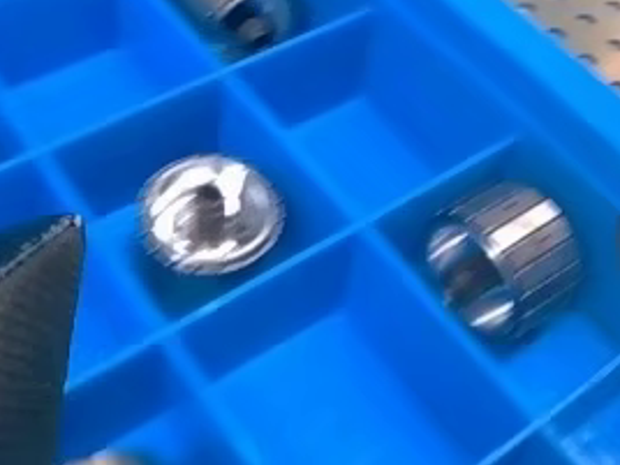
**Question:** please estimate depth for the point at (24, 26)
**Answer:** Approximately 24.3 cm

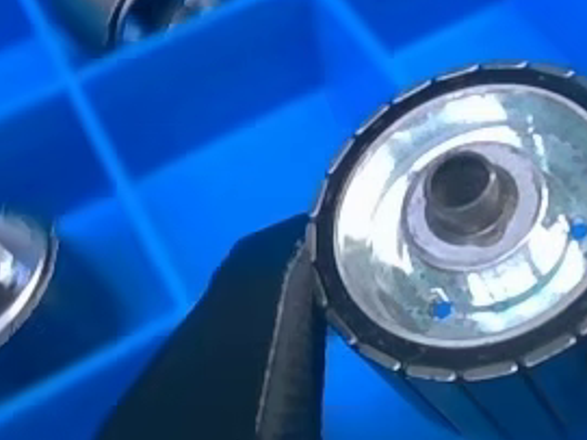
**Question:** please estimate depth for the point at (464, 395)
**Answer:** Approximately 9.0 cm

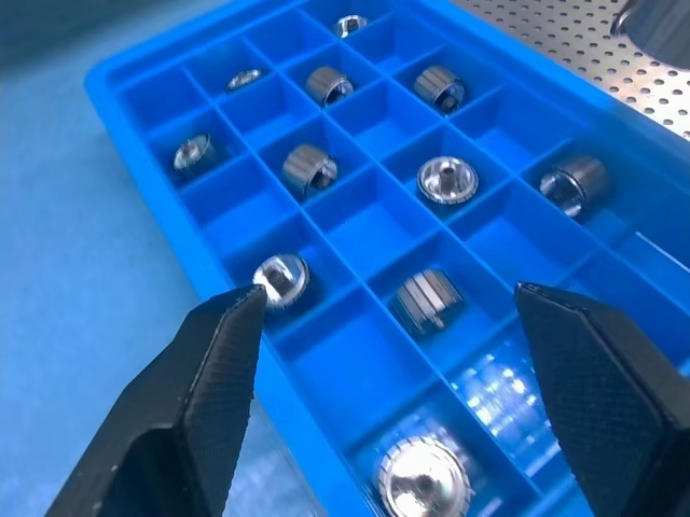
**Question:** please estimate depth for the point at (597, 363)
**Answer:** Approximately 7.0 cm

